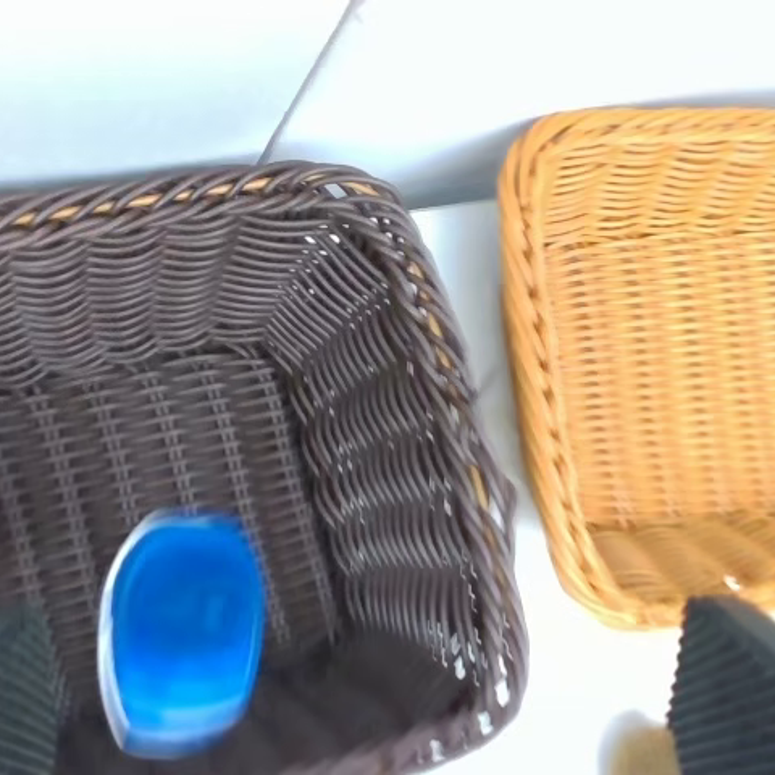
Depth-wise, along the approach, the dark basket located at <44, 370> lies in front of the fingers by 23.0 centimetres.
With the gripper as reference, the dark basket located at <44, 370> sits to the left.
